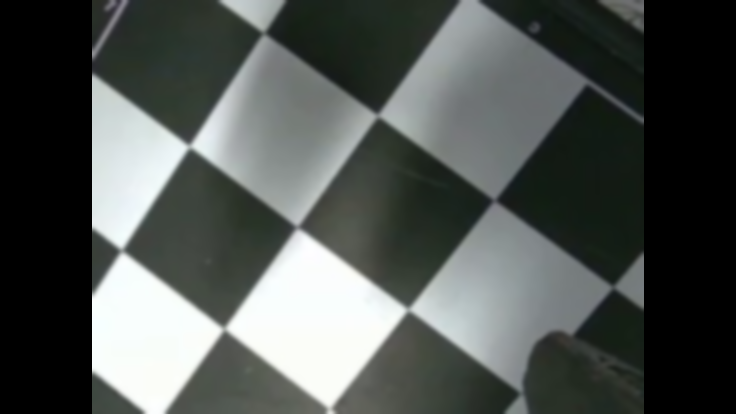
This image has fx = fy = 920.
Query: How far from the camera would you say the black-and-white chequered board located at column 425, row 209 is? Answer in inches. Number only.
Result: 9.2
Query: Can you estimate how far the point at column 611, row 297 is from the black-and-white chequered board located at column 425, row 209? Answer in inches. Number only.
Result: 2.0
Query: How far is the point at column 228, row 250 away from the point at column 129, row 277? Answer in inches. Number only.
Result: 1.2
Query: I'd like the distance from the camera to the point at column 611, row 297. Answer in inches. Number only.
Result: 9.1
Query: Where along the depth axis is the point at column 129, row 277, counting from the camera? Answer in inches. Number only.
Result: 9.8
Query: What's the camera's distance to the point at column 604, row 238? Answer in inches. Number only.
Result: 9.0
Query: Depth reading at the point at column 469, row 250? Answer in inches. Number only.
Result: 9.2
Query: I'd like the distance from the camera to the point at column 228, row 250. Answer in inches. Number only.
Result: 9.6
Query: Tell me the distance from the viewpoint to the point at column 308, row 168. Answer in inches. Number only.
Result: 9.3
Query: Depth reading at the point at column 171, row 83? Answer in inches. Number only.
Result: 9.4
